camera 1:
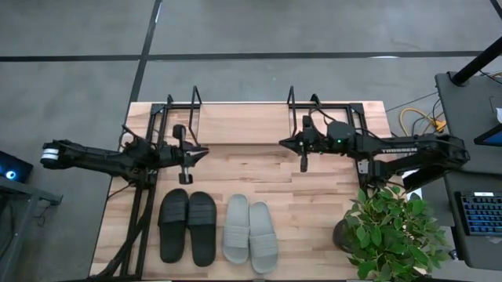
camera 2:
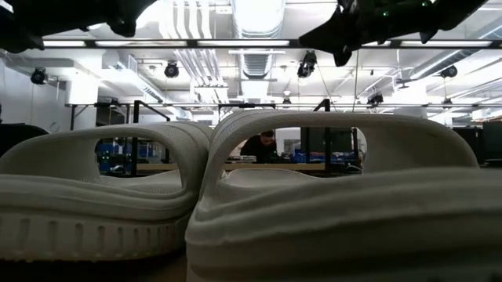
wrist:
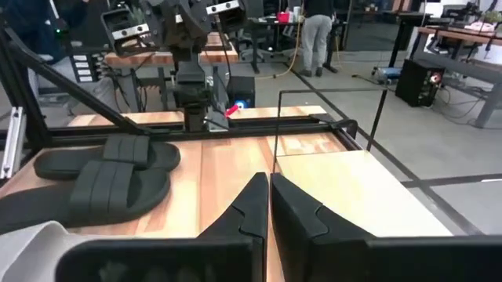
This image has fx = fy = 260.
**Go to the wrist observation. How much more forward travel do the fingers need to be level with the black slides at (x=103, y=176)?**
27.2 centimeters

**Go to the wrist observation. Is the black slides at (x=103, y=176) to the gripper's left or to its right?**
left

